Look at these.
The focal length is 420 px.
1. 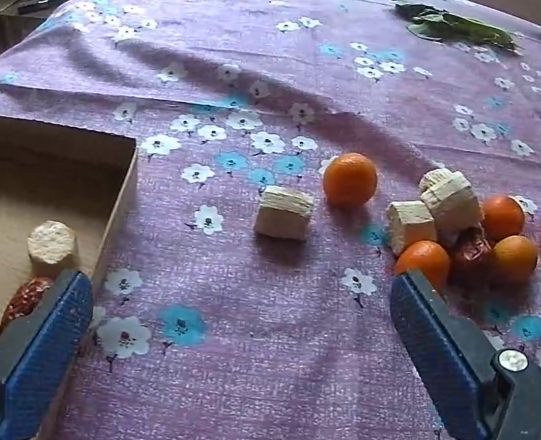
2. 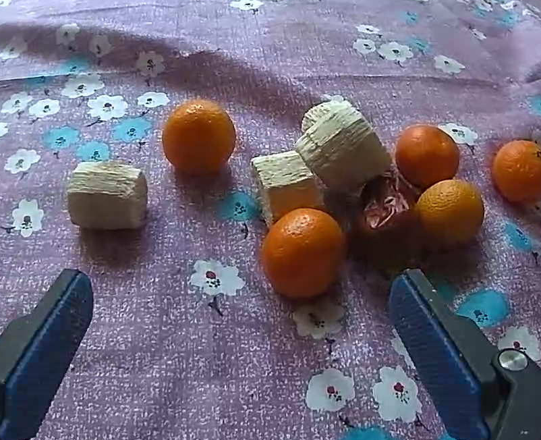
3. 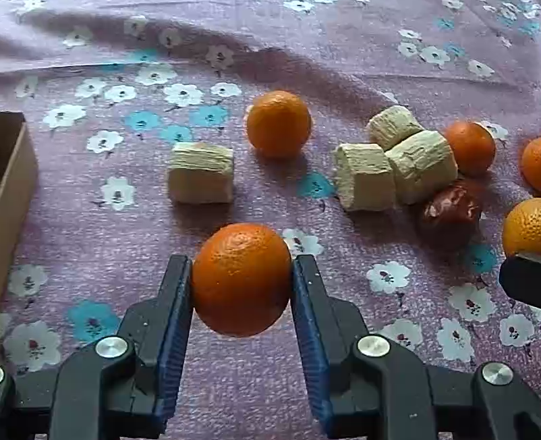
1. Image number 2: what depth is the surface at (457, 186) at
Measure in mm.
172 mm
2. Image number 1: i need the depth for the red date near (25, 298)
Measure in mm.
170 mm
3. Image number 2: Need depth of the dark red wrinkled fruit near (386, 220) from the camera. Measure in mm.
162 mm
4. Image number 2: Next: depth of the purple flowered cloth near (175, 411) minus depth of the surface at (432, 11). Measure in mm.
-201 mm
